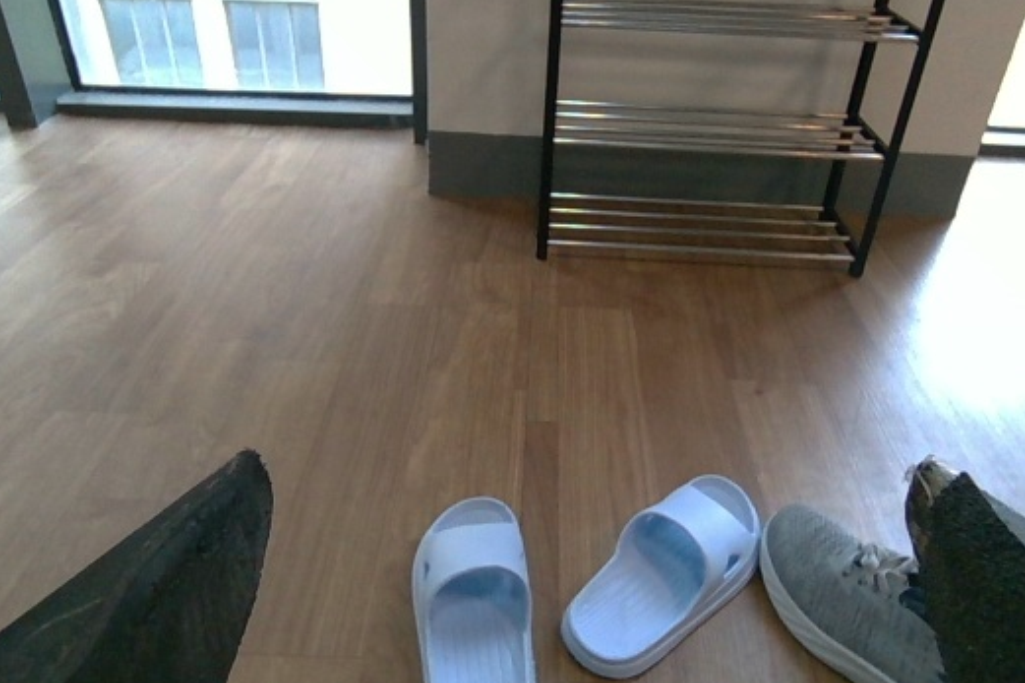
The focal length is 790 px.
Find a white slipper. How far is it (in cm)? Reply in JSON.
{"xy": [683, 559], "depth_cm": 67.7}
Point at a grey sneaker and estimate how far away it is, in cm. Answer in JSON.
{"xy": [846, 599], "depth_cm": 64.4}
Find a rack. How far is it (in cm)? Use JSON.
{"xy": [622, 225], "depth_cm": 129.6}
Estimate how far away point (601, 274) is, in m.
1.157
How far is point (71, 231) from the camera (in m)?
1.268
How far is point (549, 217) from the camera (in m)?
1.225
